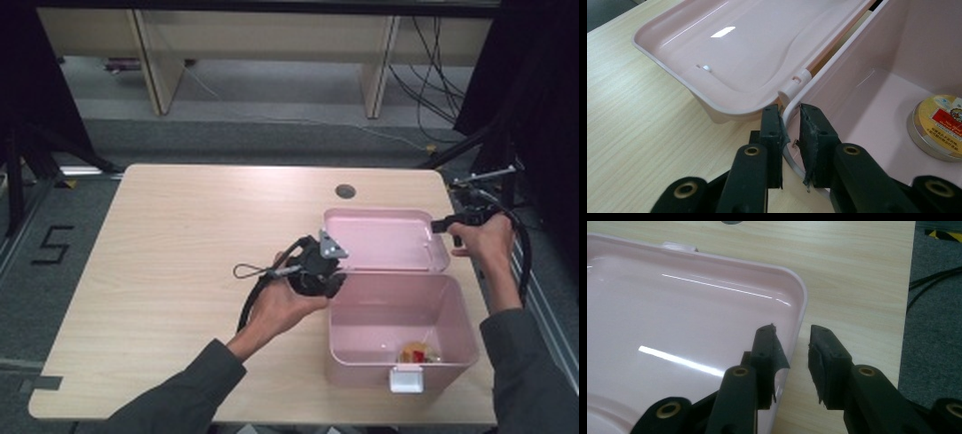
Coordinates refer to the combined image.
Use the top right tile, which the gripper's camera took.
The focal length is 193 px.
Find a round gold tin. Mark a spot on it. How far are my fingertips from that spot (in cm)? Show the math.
Where the fingertips would meet: at (791, 119), depth ~ 11.4 cm
Round gold tin: at (941, 124), depth ~ 21.2 cm
Ahead = object depth - fingertip depth = 21.2 - 11.4 = 9.8 cm
Right of the fingertips ~ 17.6 cm
Down from the fingertips ~ 1.3 cm
Straight-line distance = sqrt(ahead**2 + right**2 + down**2) = sqrt(9.8**2 + 17.6**2 + 1.3**2) = 20.2 cm
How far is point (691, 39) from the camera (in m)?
0.184
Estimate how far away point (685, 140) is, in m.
0.231
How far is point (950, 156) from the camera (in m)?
0.202
